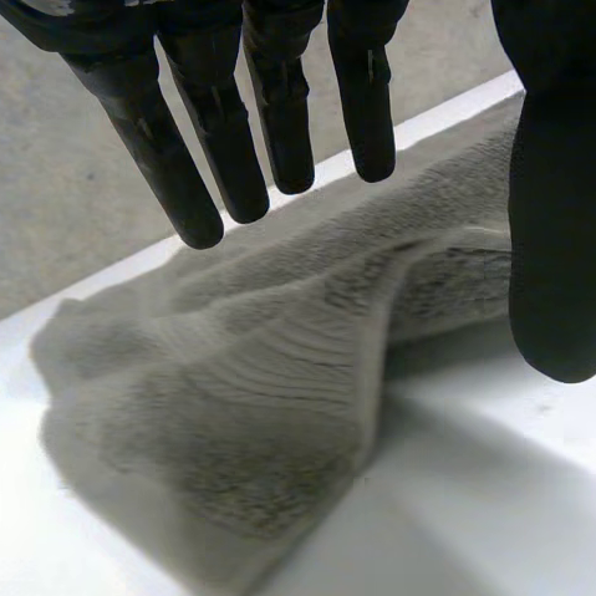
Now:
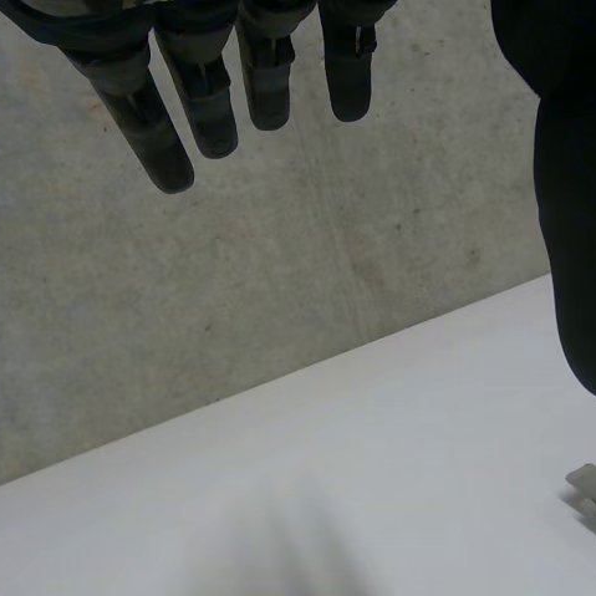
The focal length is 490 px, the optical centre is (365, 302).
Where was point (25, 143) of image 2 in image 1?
out of view
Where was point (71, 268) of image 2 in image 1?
out of view
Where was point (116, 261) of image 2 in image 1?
out of view
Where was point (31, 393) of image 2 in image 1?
out of view
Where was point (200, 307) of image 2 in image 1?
[76, 153]
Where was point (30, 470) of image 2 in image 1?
out of view
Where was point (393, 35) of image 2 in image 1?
out of view
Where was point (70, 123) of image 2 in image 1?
out of view
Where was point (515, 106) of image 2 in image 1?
out of view
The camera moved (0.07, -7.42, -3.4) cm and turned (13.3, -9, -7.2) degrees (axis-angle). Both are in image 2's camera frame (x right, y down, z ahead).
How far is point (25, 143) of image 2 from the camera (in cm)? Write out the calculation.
In image 1: out of view, so can't triangulate
Depth by eye ~ 56.9 cm
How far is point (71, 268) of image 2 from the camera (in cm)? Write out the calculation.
In image 1: out of view, so can't triangulate
Depth by eye ~ 59.6 cm
